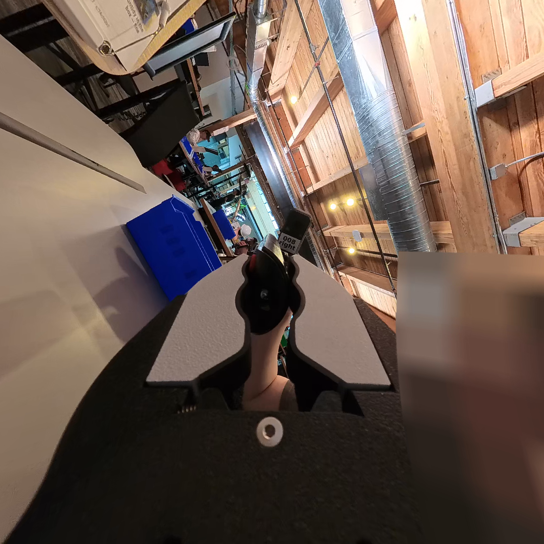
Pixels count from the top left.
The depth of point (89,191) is 0.4m.
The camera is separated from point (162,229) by 0.4m.
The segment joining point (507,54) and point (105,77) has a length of 3.6m.
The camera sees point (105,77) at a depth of 2.3m.
